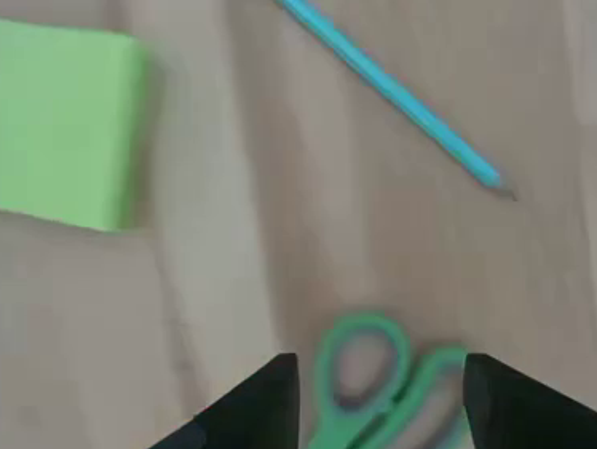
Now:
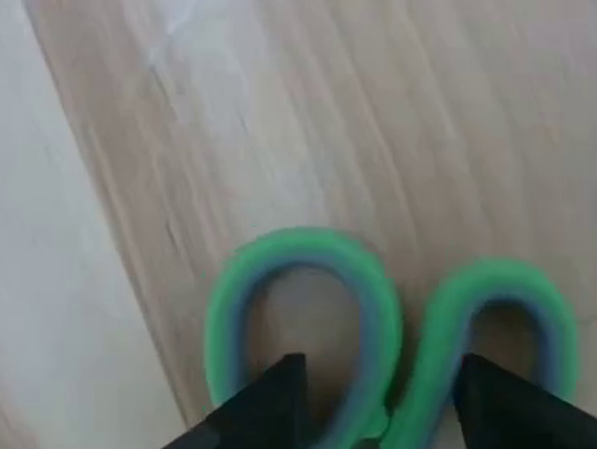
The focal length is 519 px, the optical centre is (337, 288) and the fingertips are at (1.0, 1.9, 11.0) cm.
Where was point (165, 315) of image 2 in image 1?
[288, 342]
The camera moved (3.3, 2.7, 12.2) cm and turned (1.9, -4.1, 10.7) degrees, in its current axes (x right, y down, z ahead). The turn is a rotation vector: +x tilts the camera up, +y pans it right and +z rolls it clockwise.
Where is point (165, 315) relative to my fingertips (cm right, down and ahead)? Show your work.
In image 1: (288, 342)
Lens distortion: small
Without the rotation = (288, 342) rotated by (-1.9, 4.1, -10.7) degrees = (337, 364)
Shift in x = 337 - 165 = 172 px
Pixels from centre = 337 - 337 = 0 px
Depth = (focal length * move right - pixels from centre * move ahead) / shift = (519 * 3.3 - 0 * 12.2) / 172 = (1712.7 - 0) / 172 = 1712.7 / 172 = 10.0 cm
Right of the camera = (x - centre x) * depth / focal length = (165 - 337) * 10.0 / 519 = -3.3 cm
Down from the camera = (y - centre y) * depth / focal length = (315 - 288) * 10.0 / 519 = 0.5 cm
From the fingertips = (right, down, depth) - fingertips = (-3.3, 0.5, 10.0) - (1.0, 1.9, 11.0) = (-4.3, -1.4, -1.0) cm
Between the fingers? maybe
